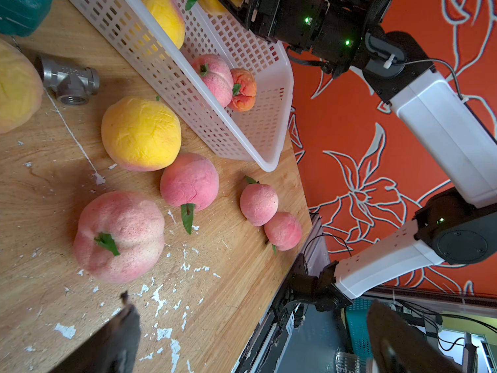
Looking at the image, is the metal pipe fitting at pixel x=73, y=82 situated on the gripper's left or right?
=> Left.
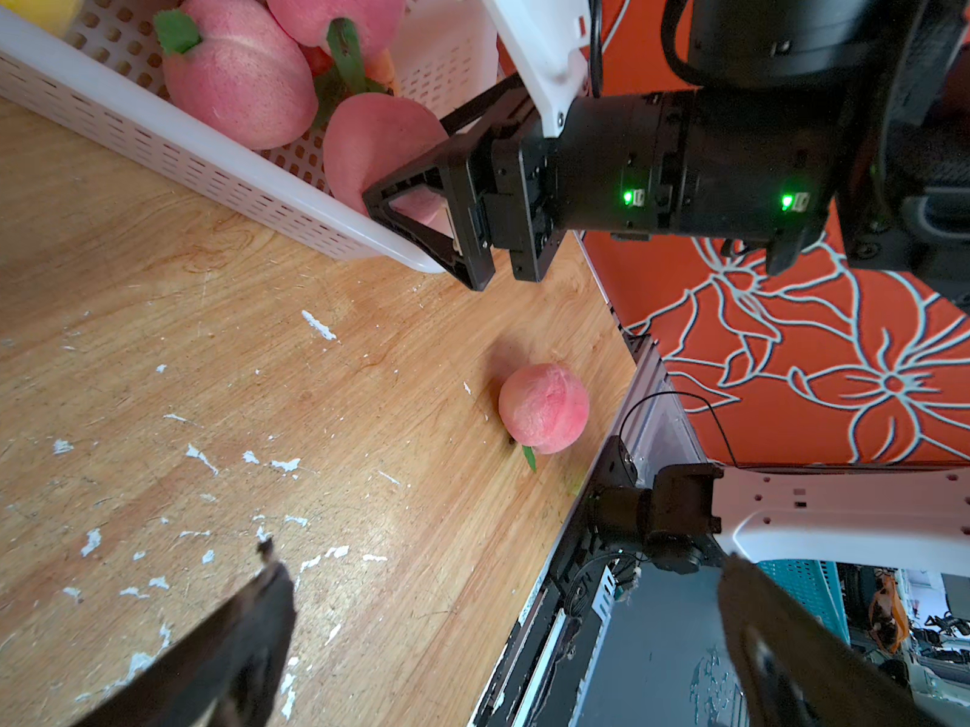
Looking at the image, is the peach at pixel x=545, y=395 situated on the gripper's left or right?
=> Right.
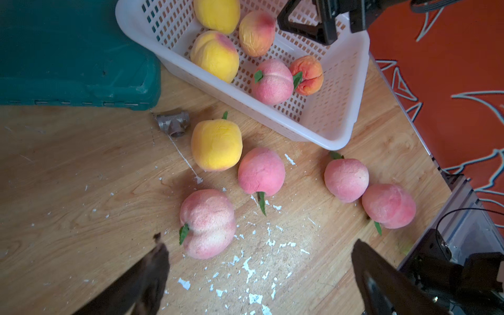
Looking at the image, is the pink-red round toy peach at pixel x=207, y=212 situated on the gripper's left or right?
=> Left.
